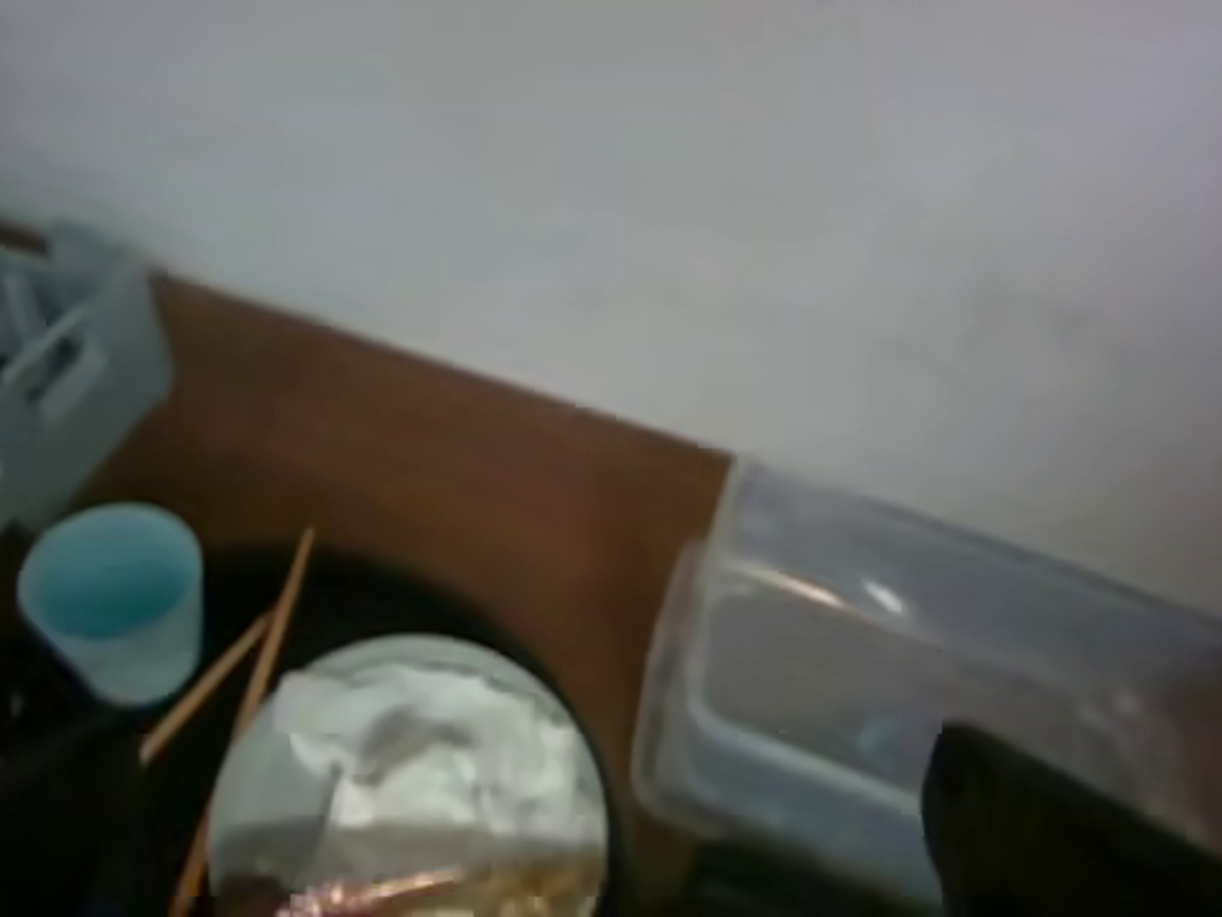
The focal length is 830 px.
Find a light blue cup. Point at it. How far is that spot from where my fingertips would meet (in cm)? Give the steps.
Where the fingertips would meet: at (525, 759), depth ≈ 9.5 cm
Light blue cup: at (113, 564), depth ≈ 40.7 cm
Forward = object depth - fingertip depth = 40.7 - 9.5 = 31.2 cm
Right of the fingertips ≈ -20.5 cm
Down from the fingertips ≈ 1.9 cm
Distance = √(forward² + right² + down²) = √(31.2² + (-20.5)² + 1.9²) = 37.4 cm
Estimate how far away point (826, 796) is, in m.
0.370
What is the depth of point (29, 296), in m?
0.565
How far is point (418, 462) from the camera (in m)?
0.577
